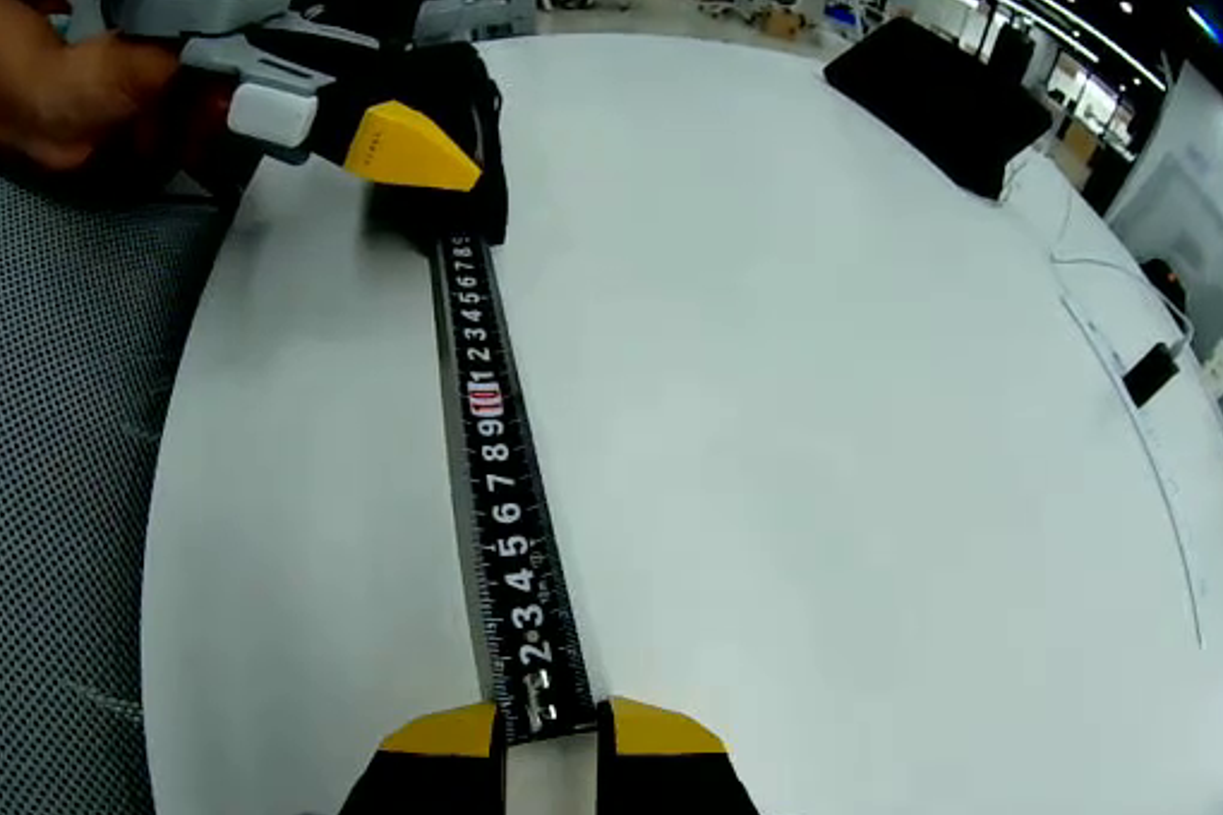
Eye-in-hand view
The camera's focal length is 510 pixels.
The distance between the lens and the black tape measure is 0.12 meters.
